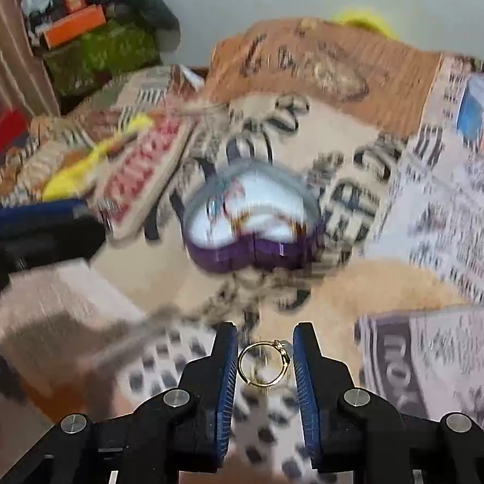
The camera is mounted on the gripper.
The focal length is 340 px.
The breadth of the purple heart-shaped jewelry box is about 10 cm.
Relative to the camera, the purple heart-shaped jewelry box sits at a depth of 25 cm.
